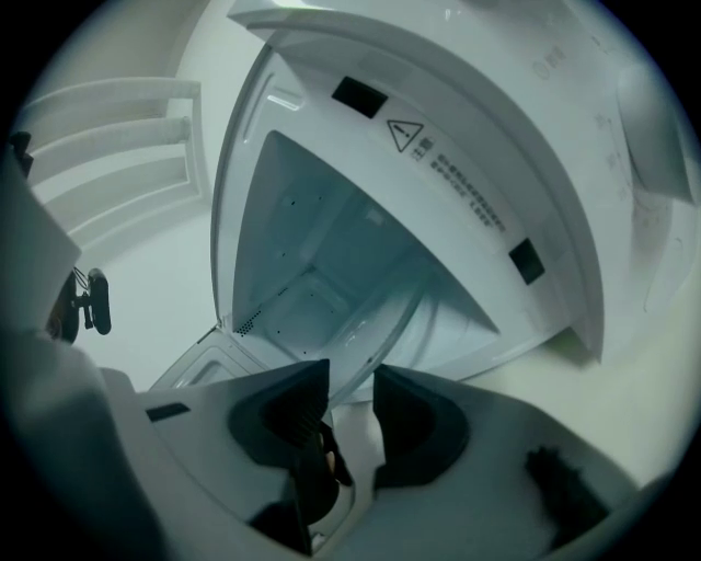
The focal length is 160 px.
Now determine: pixel (338,288) or pixel (257,362), which is farther from the camera? pixel (338,288)
Along the viewing direction, how far away is pixel (323,295)? Give it in cm. Digits only. 39.3
How far off is pixel (209,317) from pixel (257,362)? Give it in cm. Digits only. 32.7
From the viewpoint of this shot, is pixel (335,247) under 70 centimeters away? Yes.
Pixel (207,298) — depth? Give it in cm. Digits only. 42.3
